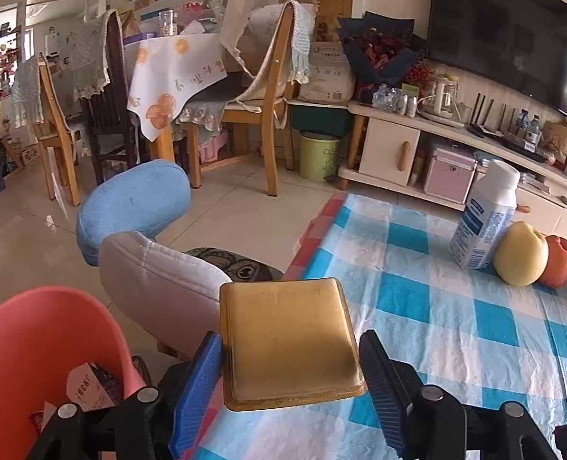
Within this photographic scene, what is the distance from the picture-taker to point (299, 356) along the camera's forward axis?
0.367 feet

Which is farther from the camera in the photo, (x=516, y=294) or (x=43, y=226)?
(x=43, y=226)

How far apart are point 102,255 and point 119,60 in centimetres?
100.5

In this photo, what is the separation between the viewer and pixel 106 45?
801 millimetres

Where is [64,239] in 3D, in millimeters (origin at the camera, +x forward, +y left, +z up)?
(1101, 1038, -9)

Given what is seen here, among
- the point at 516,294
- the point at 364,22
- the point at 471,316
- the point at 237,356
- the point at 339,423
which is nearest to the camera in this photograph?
the point at 237,356

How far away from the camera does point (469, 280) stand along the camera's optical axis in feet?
0.956

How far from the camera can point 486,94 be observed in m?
1.164

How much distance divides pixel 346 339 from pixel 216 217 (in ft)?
3.835

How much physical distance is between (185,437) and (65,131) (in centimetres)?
165.8

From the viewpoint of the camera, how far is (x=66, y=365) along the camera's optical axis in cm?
21.3

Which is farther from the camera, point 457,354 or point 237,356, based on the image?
point 457,354

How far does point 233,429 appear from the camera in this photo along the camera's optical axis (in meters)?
0.154

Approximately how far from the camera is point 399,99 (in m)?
1.126

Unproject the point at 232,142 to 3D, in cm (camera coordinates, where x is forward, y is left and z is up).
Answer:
(183.4, 33.2, 57.9)

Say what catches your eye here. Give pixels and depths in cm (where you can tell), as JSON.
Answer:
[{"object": "pink bin", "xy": [6, 376]}, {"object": "flat golden tray-like package", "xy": [287, 343], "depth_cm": 11.6}, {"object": "grey cushioned stool", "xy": [160, 281], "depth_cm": 27.8}]

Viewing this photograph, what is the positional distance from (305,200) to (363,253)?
1.065 metres

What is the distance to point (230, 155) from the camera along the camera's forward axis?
1.779m
